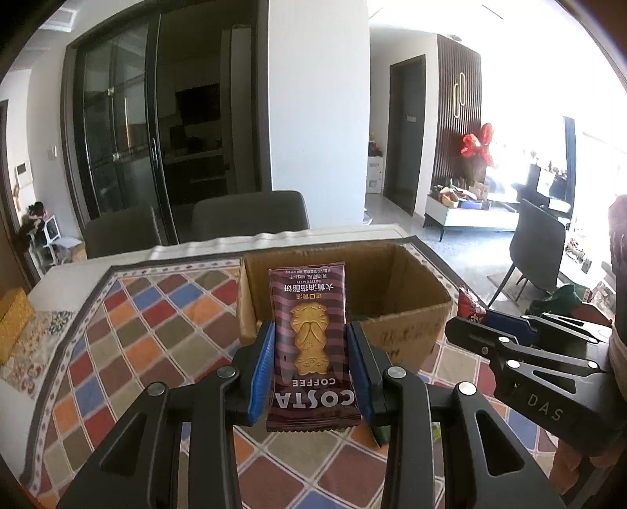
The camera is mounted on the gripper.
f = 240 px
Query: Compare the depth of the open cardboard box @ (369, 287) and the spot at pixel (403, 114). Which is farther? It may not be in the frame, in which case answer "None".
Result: The spot at pixel (403, 114).
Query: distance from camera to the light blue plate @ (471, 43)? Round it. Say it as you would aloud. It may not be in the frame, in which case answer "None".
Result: None
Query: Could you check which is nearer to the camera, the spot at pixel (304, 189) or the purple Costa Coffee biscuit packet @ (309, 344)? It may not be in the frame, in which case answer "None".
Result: The purple Costa Coffee biscuit packet @ (309, 344).
